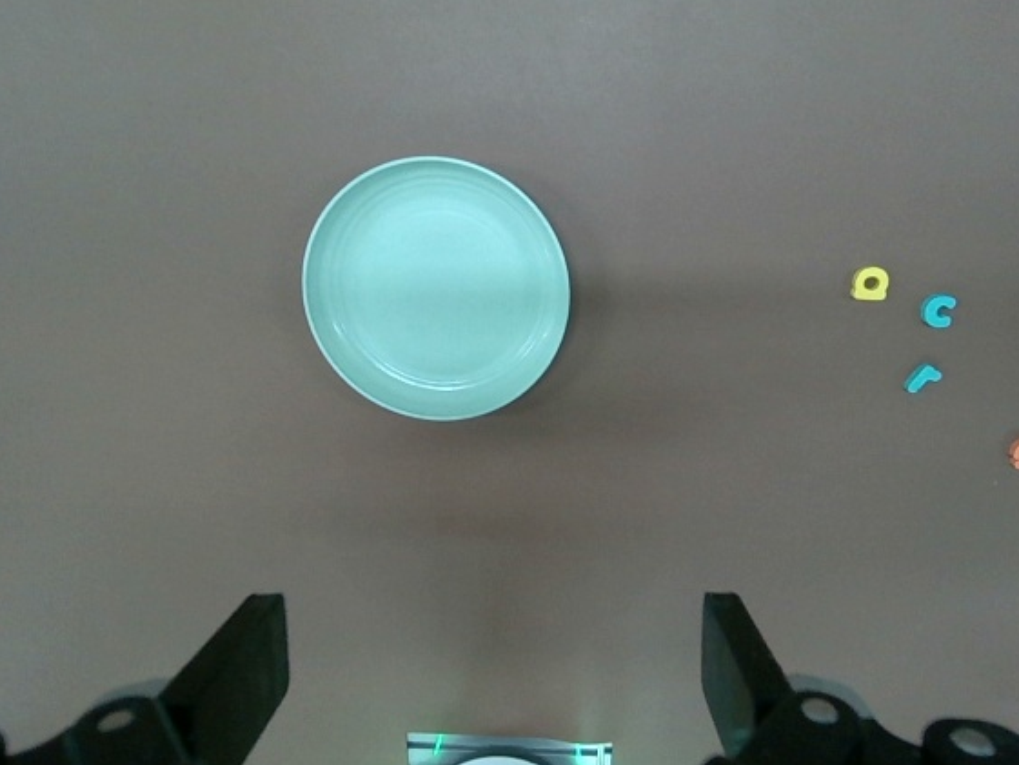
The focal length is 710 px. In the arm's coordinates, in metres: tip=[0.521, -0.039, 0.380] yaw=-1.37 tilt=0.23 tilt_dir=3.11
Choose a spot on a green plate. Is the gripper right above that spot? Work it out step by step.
Green plate: pixel (433, 271)
Where the gripper would land: (553, 270)
Gap right in the picture ≈ -0.092 m
Gap up in the picture ≈ -0.004 m
Picture right, in the arm's axes = (cos(yaw), sin(yaw)) = (cos(-1.37), sin(-1.37)) = (0.199, -0.980)
Picture up, in the arm's axes = (-sin(yaw), cos(yaw)) = (0.980, 0.199)
Move = gap right · picture right + gap up · picture up = -0.092 · (0.199, -0.980) + (-0.004) · (0.980, 0.199) = (-0.022, 0.089) m
Goal = tip + move = (0.521, -0.039) + (-0.022, 0.089) = (0.499, 0.050) m
Distance to move = √((-0.022)² + 0.089²) = 0.092 m
Lined up (within 0.02 m)? 0.092 ≥ 0.02, so no
